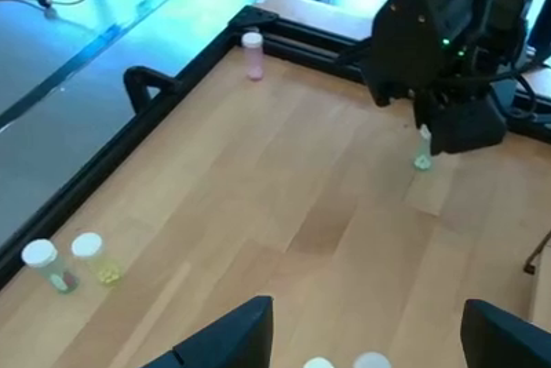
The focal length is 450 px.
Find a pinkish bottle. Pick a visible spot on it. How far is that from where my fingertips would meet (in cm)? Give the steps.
Where the fingertips would meet: pixel (370, 321), depth ≈ 11.0 cm
Pinkish bottle: pixel (252, 40), depth ≈ 61.0 cm
Forward = object depth − fingertip depth = 61.0 − 11.0 = 50.0 cm
Right of the fingertips ≈ -11.5 cm
Down from the fingertips ≈ -29.8 cm
Distance = √(forward² + right² + down²) = √(50.0² + (-11.5)² + (-29.8)²) = 59.3 cm
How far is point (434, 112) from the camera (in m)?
0.44
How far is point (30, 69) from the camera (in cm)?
199.5
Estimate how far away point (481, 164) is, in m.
0.58
